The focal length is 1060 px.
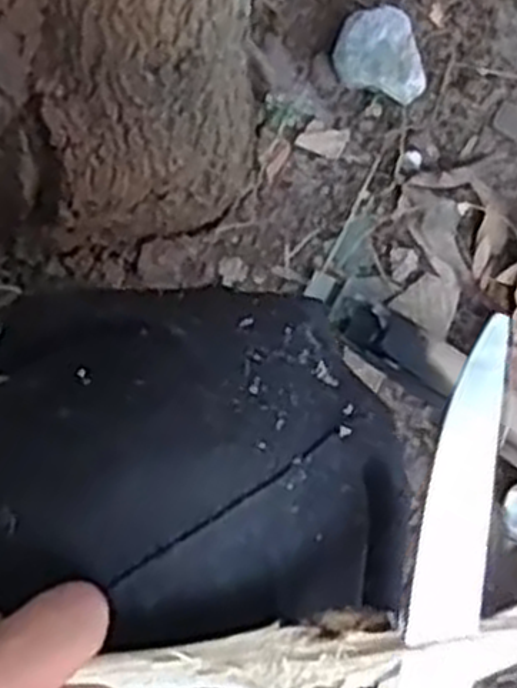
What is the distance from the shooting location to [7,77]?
590 millimetres

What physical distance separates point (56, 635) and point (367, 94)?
0.650 metres

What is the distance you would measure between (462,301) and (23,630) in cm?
58.6

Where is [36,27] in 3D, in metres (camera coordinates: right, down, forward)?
(-0.121, -0.172, 0.573)

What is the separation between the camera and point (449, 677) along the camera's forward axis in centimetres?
29.5

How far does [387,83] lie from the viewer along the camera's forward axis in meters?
0.827

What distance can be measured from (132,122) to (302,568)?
1.191 ft

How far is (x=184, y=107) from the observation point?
0.628 metres

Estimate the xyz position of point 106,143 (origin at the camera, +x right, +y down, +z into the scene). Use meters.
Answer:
(-0.089, -0.118, 0.624)

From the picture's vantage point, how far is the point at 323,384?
332mm

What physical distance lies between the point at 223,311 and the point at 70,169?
32.8 cm

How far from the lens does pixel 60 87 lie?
1.941ft

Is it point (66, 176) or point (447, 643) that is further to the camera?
point (66, 176)

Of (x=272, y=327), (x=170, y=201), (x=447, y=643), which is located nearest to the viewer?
(x=447, y=643)

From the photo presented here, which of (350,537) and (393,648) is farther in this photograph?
(350,537)

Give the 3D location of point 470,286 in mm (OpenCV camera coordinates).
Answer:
(166, -45, 822)

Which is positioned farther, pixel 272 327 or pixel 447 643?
pixel 272 327

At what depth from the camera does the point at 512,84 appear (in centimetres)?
86.3

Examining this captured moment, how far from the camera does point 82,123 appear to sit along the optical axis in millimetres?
609

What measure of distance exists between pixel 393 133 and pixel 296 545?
58.6 centimetres

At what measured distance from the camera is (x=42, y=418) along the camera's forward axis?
324mm

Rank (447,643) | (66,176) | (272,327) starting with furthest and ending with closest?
(66,176) → (272,327) → (447,643)

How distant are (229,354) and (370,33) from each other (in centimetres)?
57.6
